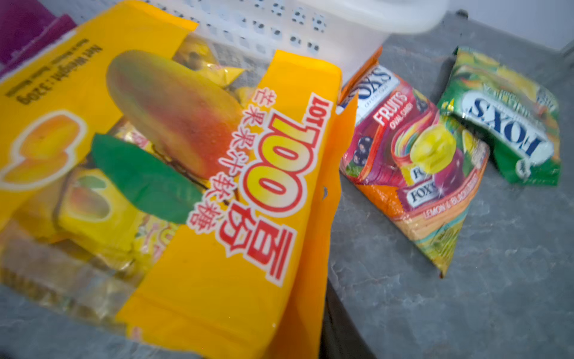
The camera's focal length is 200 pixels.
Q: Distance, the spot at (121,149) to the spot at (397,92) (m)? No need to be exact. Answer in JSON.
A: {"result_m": 0.21}
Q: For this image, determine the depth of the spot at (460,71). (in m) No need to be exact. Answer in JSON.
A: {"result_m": 0.23}
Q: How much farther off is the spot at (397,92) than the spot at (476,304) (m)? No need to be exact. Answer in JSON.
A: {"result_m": 0.04}
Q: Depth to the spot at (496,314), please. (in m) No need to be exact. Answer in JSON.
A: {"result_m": 0.14}
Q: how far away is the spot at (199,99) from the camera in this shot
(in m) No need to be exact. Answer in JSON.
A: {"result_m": 0.09}
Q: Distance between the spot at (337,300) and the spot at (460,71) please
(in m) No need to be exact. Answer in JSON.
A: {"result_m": 0.28}
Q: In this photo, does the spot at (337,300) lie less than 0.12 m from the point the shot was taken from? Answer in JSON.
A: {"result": true}
